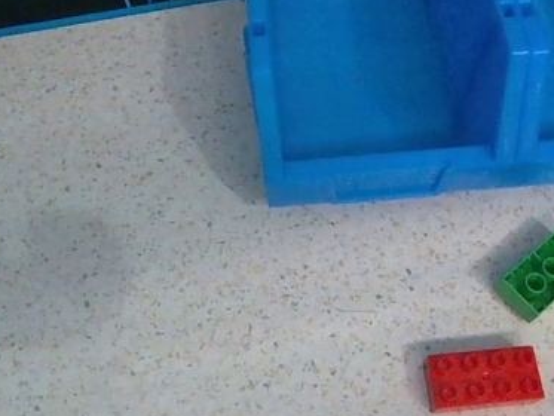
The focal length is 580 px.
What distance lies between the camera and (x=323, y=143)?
425 mm

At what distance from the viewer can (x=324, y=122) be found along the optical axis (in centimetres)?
43.4

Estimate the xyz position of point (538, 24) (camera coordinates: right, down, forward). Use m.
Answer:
(0.146, -0.102, 0.321)

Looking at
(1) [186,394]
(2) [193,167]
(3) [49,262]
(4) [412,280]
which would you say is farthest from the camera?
(2) [193,167]

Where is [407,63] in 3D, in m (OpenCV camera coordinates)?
(0.102, -0.112, 0.454)

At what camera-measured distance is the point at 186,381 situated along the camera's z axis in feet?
1.155

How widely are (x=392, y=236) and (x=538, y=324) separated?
0.109 metres

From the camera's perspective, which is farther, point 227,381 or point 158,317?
point 158,317

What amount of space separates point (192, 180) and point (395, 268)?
0.156 m

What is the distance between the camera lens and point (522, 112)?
0.331 meters

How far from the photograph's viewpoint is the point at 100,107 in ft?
1.494

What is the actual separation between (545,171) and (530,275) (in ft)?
0.222

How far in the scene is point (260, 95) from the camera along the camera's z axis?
0.326 m

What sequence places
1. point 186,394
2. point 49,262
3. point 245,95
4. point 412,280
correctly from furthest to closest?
point 245,95 > point 49,262 > point 412,280 > point 186,394

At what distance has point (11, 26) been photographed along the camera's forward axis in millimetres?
522

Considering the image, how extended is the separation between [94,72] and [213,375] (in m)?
0.262

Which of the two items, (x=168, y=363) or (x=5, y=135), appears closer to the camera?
(x=168, y=363)

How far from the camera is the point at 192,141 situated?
43.5 cm

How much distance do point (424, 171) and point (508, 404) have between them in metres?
0.147

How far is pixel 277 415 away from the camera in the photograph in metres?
0.338

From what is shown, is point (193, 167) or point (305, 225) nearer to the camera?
point (305, 225)

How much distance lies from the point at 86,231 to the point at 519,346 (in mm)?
296

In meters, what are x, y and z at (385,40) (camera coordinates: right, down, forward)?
(0.087, -0.132, 0.466)
